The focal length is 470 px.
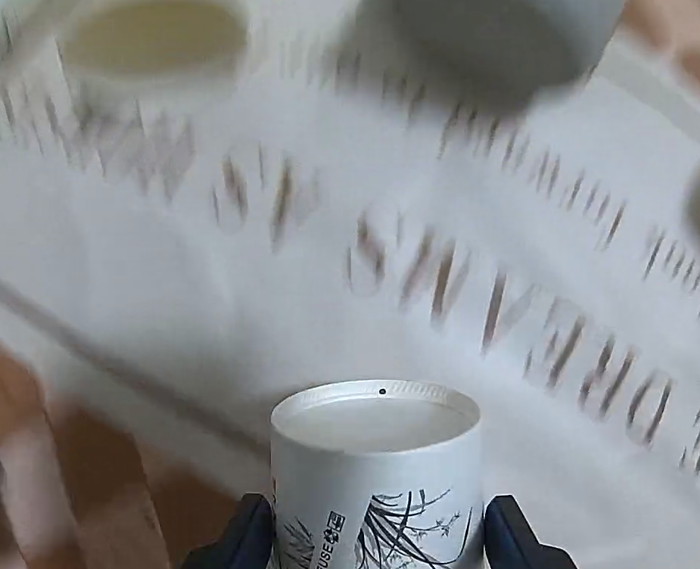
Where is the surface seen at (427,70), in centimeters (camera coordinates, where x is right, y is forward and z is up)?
(2.8, 16.5, 8.3)

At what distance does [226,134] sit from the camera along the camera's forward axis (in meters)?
0.17

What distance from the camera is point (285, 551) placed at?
9.2 cm

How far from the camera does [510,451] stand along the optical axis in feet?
0.49

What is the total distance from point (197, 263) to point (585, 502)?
0.17 metres

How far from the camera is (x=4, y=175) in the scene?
0.571 ft

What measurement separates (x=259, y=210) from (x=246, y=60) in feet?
0.22

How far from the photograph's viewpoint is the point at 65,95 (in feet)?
0.57

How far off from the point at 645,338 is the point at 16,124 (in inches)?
11.54

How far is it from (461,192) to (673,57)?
135mm

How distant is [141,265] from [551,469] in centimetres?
17.0

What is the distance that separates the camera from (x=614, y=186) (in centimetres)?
15.7

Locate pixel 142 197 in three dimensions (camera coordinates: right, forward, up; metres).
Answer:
(-0.080, 0.167, 0.037)

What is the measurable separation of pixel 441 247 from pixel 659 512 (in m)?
0.14

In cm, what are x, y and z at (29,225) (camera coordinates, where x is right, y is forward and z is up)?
(-14.0, 17.0, 3.4)

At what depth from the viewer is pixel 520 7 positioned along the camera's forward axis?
98mm

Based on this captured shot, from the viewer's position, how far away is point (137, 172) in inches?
6.62

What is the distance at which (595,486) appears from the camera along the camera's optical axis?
0.479 ft
